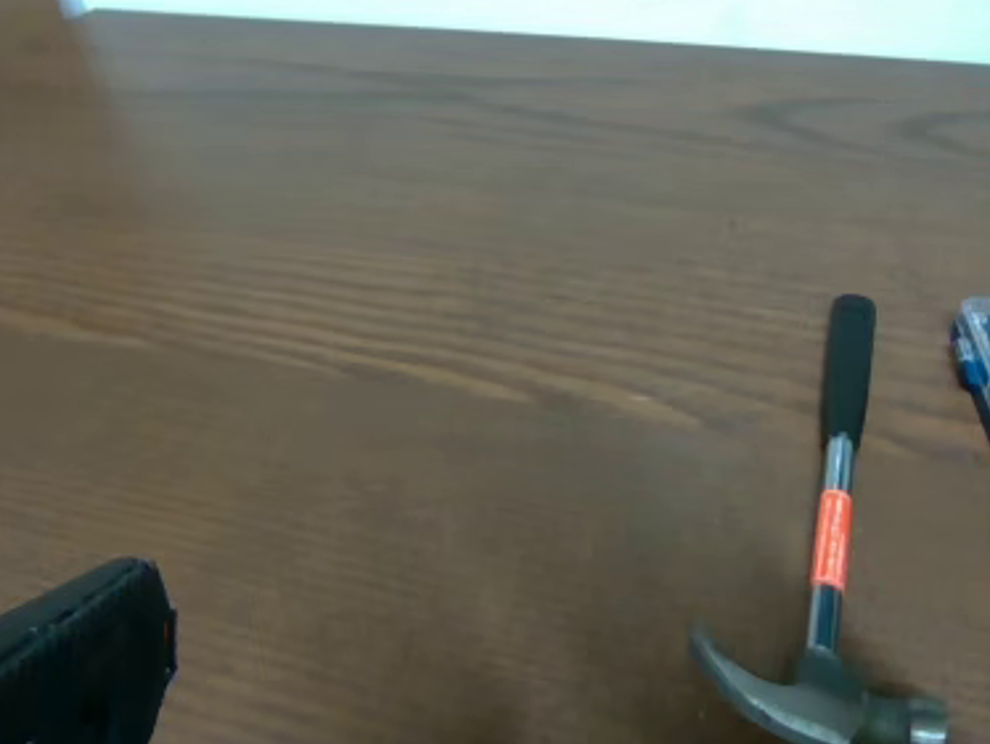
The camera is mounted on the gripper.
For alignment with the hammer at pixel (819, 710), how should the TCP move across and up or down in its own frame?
2.2 inches to the right, 4.3 inches down
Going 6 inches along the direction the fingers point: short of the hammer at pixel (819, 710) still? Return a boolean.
False
